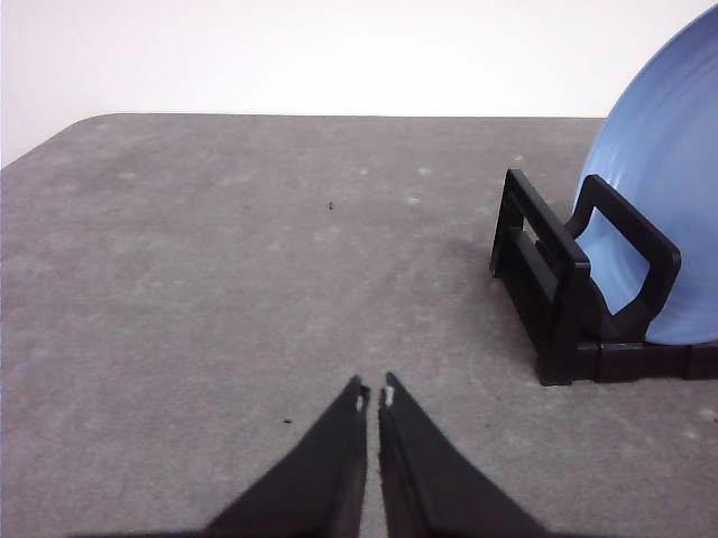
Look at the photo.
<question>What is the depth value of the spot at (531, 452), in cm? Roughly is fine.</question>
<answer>24 centimetres</answer>
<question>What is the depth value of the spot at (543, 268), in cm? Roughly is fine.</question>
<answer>31 centimetres</answer>
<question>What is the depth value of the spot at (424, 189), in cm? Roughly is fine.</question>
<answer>50 centimetres</answer>
